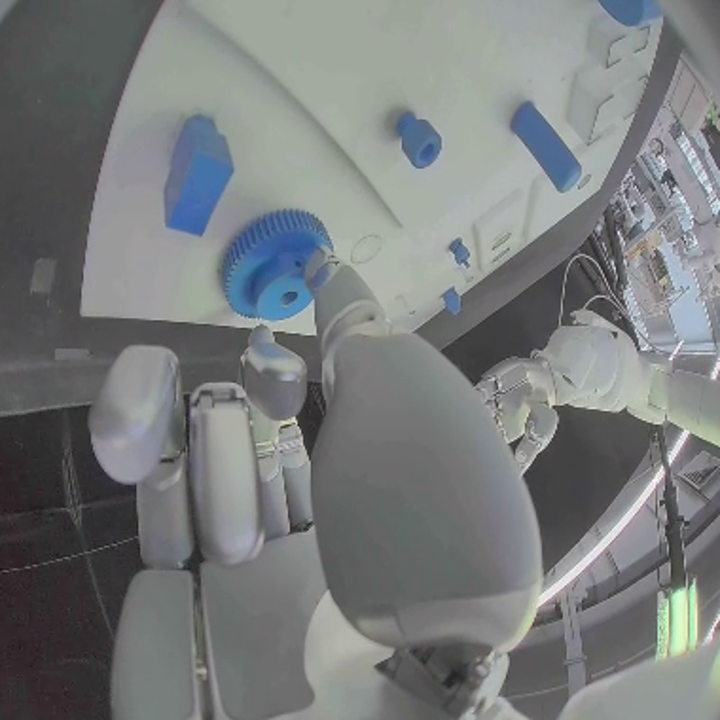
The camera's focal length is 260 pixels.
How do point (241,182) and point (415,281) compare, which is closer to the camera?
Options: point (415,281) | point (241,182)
point (241,182)
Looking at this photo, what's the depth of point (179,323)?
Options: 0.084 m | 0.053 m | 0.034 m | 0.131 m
0.131 m
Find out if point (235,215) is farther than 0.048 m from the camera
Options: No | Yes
Yes
